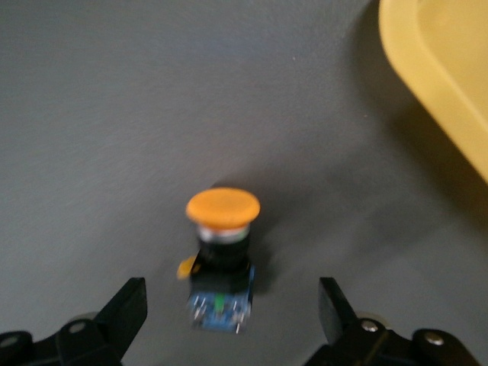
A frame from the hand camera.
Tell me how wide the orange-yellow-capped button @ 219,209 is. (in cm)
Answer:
about 3.8 cm
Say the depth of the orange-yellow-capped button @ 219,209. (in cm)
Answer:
about 15.0 cm
